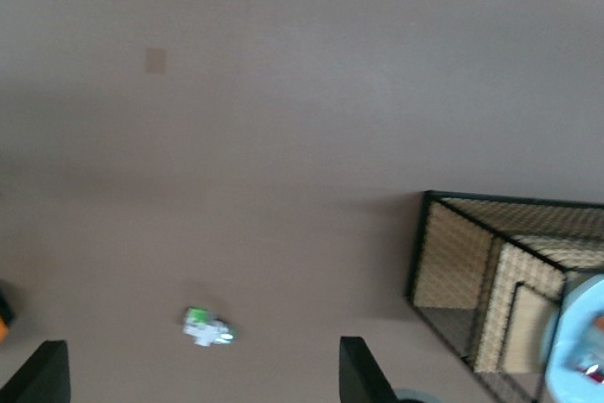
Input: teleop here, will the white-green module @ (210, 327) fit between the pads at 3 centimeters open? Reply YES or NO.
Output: NO.
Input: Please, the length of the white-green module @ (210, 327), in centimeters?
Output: Estimated 6.7 centimeters.
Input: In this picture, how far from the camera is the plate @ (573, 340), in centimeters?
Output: 47.0 centimeters or so.
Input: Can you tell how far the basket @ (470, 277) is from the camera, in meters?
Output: The basket @ (470, 277) sits about 0.521 meters away.
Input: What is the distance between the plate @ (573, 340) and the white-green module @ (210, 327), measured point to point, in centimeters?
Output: It comes to 40.1 centimeters.
